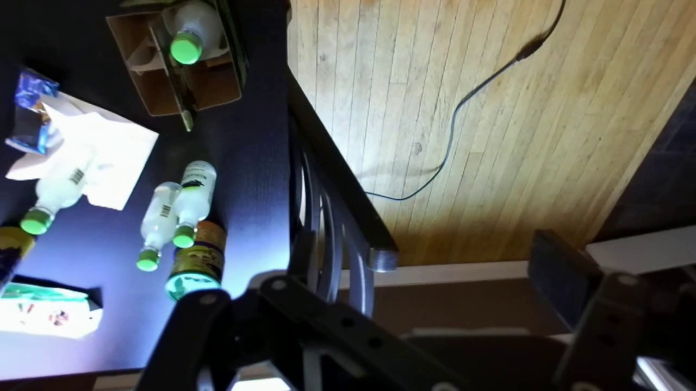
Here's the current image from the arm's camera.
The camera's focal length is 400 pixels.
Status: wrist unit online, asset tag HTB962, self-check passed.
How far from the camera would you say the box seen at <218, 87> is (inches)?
19.1 inches

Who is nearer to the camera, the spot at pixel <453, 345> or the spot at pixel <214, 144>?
the spot at pixel <453, 345>

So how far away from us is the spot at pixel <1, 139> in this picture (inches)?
22.7 inches

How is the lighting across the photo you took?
It is uneven, with a bright, washed-out patch at the left and deep shadows at the bottom.

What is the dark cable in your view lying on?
The wooden floor

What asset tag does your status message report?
The asset tag is HTB962.

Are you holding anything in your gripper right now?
No, nothing can be seen held in the gripper.

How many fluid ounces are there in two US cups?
16 fluid ounces

